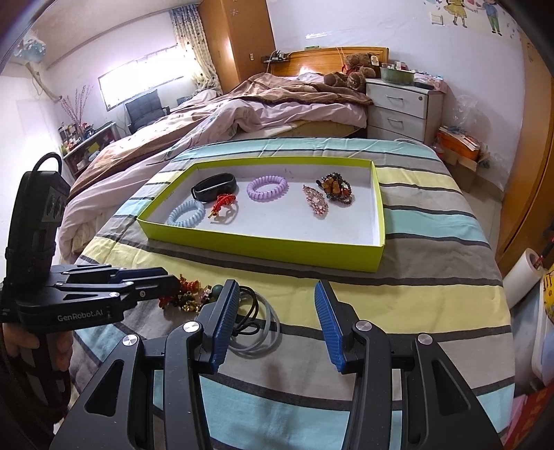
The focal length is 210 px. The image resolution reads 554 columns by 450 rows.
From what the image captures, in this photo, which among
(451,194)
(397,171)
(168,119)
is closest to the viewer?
(451,194)

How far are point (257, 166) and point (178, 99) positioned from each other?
2891 millimetres

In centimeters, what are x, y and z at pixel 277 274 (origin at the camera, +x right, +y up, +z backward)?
(0.2, -3.7, -18.7)

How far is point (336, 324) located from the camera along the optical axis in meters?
0.08

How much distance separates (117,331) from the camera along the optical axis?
0.16 m

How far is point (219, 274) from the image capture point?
0.20 metres

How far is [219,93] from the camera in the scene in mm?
2308

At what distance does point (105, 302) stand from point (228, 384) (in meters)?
0.10

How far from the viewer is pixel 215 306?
0.304ft

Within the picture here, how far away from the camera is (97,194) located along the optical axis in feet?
1.78

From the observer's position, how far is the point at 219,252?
21.6cm

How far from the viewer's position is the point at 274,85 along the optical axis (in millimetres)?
1548

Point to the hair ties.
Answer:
(256, 321)

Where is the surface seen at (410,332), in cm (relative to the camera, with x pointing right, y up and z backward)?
(10.2, -7.5, -12.3)

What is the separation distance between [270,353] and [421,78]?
1.43m

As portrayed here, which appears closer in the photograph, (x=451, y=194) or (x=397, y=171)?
(x=451, y=194)

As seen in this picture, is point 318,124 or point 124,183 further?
point 318,124

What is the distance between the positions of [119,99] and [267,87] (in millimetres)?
2015
